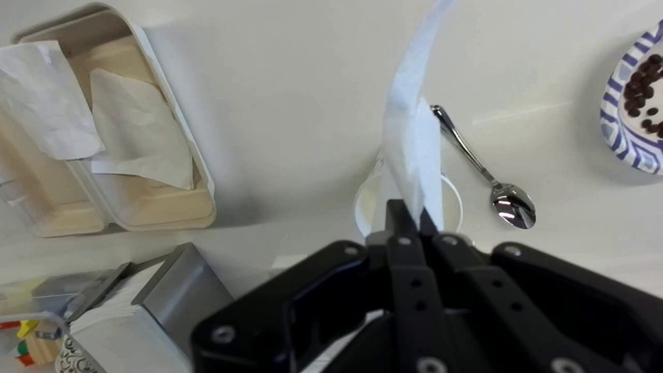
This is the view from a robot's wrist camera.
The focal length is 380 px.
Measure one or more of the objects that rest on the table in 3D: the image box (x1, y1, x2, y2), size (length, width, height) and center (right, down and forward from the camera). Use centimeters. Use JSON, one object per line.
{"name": "silver metal spoon", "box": [431, 105, 536, 229], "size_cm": [15.2, 3.2, 2.4], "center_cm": [15.4, -1.3, 39.3]}

